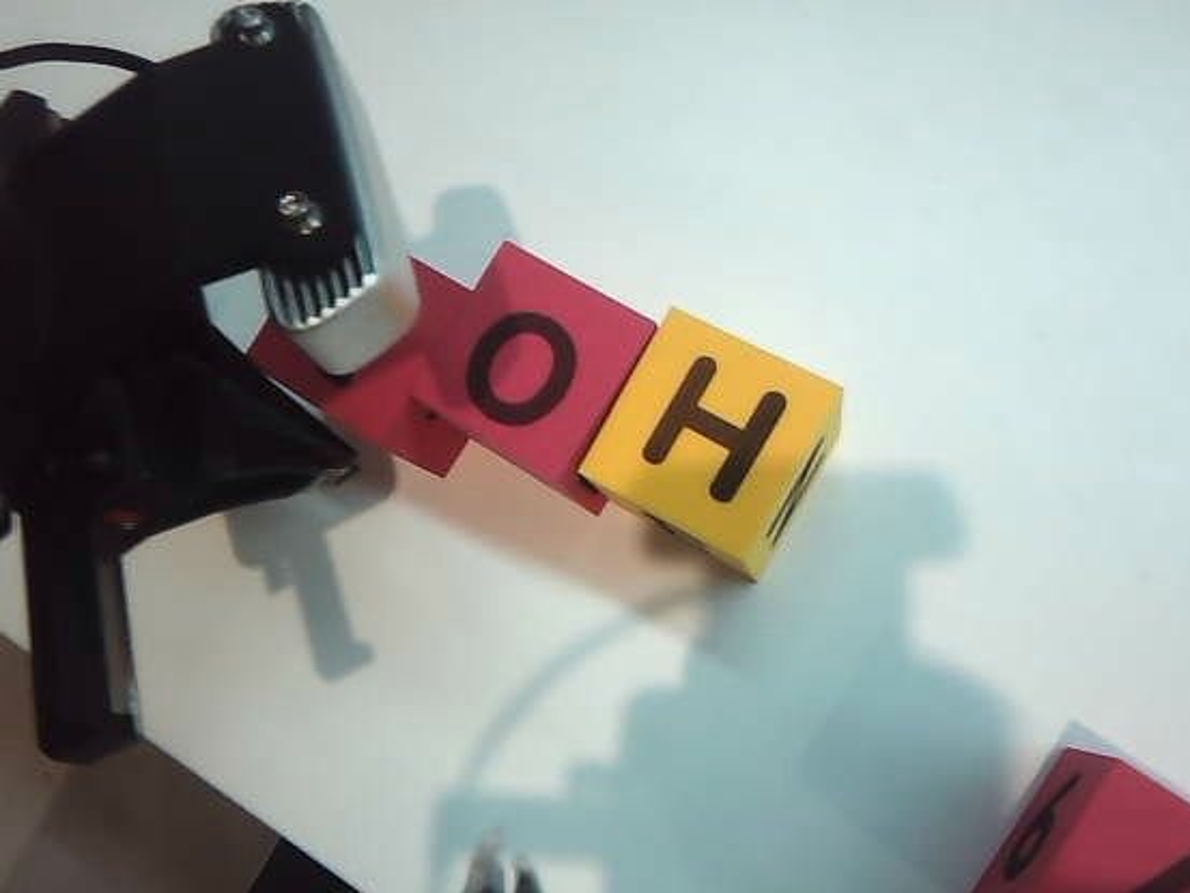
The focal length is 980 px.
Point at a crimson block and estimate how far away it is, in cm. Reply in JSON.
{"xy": [534, 364], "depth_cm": 25.6}
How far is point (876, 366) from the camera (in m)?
0.29
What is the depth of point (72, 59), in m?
0.38
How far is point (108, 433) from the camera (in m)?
0.20
